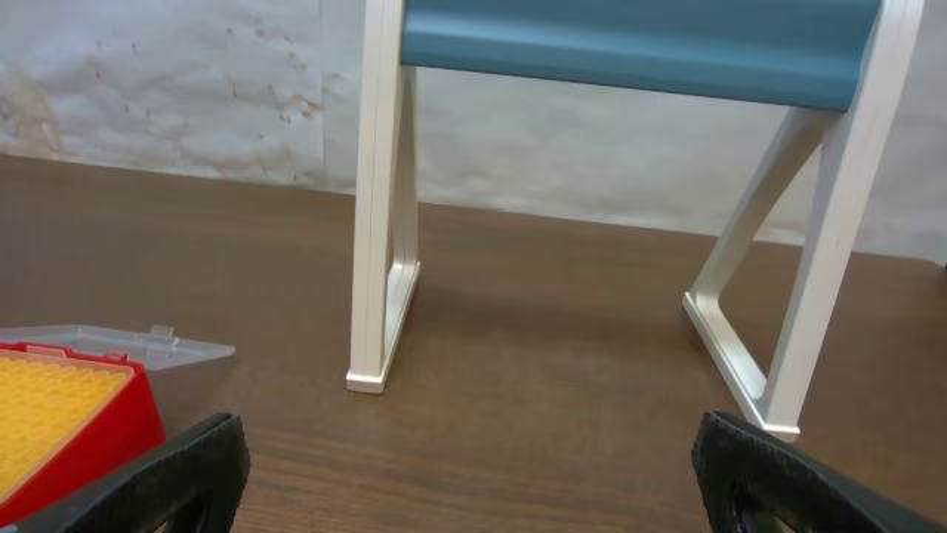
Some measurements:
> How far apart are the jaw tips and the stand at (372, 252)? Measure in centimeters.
22.3
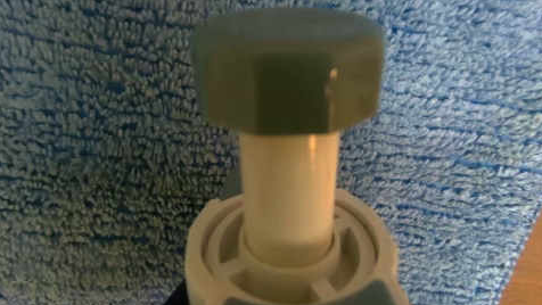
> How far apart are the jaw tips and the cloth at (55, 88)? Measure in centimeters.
6.5
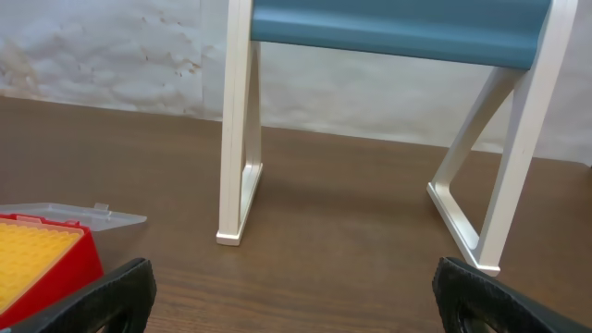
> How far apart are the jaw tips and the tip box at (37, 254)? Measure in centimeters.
24.5
